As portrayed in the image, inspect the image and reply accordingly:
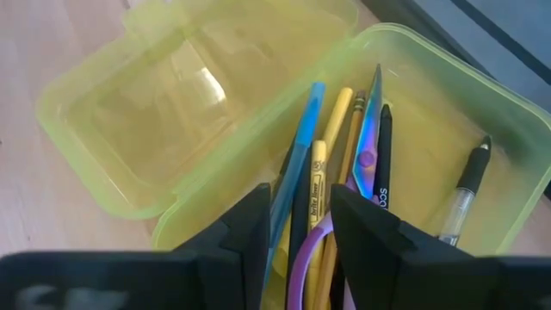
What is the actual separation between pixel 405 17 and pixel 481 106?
99mm

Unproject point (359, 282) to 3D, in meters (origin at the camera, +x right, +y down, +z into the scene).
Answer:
(0.024, 0.036, 0.078)

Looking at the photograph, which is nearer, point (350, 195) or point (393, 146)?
point (350, 195)

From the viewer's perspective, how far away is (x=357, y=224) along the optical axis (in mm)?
77

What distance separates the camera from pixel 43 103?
8.10 inches

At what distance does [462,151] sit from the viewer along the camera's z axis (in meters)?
0.192

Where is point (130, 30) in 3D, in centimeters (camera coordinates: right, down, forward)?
(-12.3, -10.6, 23.2)

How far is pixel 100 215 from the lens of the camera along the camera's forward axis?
0.575 ft

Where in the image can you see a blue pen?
(301, 139)

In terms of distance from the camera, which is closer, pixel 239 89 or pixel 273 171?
pixel 273 171

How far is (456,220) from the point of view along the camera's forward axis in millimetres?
161

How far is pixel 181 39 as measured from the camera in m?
0.230

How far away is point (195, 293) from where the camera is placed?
0.036 meters

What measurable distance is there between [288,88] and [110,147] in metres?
0.136

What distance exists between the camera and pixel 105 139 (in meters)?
0.195

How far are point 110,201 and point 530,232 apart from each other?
263 millimetres

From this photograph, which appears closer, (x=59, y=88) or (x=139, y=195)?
(x=139, y=195)

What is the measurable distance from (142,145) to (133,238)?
63 millimetres
